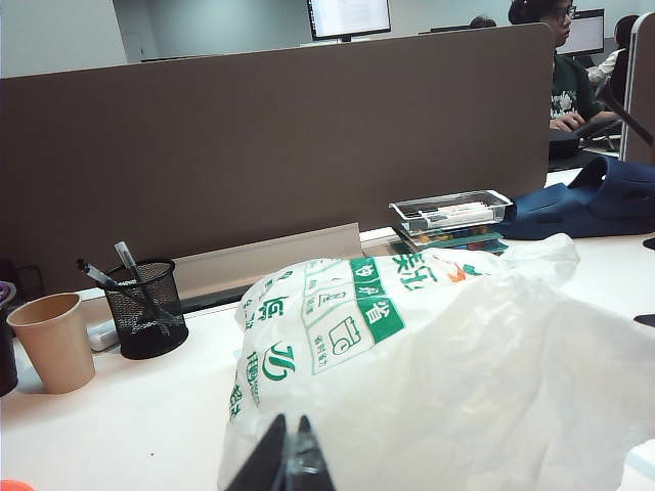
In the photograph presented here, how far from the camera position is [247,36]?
4550mm

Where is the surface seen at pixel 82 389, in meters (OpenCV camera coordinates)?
(-0.284, 0.159, 0.522)

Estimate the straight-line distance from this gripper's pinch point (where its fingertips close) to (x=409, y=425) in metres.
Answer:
0.186

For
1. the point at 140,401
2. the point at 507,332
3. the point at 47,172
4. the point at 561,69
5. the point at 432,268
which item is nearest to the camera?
the point at 507,332

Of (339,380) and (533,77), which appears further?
(533,77)

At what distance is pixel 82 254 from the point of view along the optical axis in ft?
2.363

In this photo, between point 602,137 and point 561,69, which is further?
point 561,69

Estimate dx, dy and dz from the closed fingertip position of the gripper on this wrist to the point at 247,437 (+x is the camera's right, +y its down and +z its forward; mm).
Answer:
(-44, 77, 185)

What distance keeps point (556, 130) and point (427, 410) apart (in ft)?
4.223

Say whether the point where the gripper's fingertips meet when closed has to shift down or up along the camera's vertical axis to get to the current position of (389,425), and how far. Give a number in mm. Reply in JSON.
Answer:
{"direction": "down", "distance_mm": 61}

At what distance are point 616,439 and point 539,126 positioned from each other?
75.2 cm

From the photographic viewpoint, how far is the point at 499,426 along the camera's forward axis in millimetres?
280

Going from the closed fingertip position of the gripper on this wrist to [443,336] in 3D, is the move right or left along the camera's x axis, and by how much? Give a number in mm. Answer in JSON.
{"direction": "right", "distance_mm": 73}

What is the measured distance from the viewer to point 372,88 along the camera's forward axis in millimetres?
771

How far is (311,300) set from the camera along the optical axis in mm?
358

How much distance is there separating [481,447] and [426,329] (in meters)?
0.080

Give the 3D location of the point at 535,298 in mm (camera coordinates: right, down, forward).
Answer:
(116, 30, 271)

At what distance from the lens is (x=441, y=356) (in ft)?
0.898

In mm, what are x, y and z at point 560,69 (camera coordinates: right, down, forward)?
(976, -776, 2037)

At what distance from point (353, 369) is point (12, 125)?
2.065ft

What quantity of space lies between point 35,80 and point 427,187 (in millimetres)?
632

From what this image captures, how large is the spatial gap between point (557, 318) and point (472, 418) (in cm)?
7.8

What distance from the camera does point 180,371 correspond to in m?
0.531

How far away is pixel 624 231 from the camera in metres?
0.759

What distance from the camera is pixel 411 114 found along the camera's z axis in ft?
2.644

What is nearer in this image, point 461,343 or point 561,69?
point 461,343

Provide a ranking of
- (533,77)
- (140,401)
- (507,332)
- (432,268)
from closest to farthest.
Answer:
(507,332)
(432,268)
(140,401)
(533,77)
